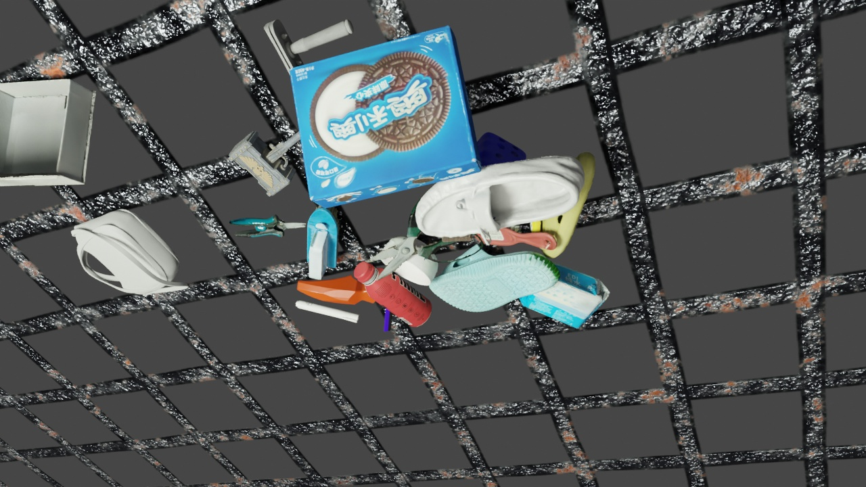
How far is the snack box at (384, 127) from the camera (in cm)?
85.7
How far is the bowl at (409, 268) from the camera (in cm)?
110.3
